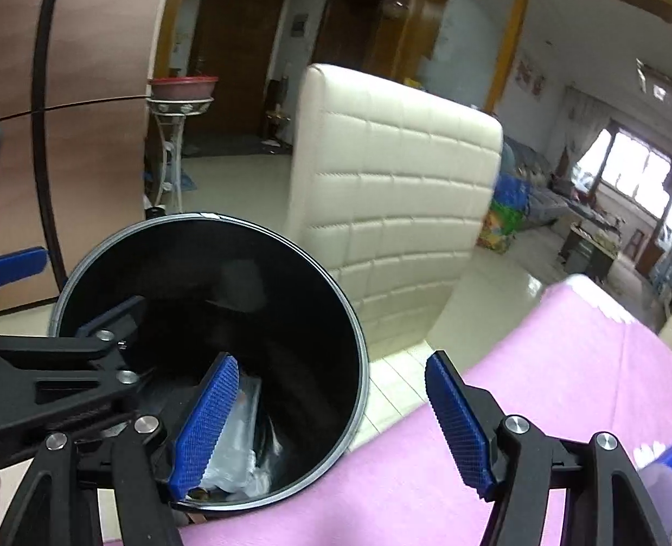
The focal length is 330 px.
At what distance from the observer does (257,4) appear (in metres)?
3.014

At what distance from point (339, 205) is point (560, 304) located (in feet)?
1.142

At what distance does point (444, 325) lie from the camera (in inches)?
66.77

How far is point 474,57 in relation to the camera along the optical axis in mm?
2381

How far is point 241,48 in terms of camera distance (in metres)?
3.289

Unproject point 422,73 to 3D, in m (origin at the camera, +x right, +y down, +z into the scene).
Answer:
(0.720, -1.651, 2.357)

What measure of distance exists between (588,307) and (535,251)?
10.105 feet

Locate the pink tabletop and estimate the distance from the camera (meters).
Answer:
(576, 353), 0.317 meters

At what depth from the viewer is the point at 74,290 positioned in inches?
7.00

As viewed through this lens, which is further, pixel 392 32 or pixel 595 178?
pixel 595 178

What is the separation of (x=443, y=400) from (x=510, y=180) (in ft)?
9.061

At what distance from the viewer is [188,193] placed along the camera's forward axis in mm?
2293

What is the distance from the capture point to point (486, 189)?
556 mm

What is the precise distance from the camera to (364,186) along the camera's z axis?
0.405 meters

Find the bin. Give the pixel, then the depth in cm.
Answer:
(354,331), 25.2 cm

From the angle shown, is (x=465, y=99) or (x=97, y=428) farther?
(x=465, y=99)

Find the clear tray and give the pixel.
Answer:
(240, 434)

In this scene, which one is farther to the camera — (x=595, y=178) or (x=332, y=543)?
(x=595, y=178)

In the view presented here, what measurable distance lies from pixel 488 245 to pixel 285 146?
2.523 metres

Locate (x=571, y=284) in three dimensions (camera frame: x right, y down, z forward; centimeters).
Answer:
(42.4, 1.9, 49.6)
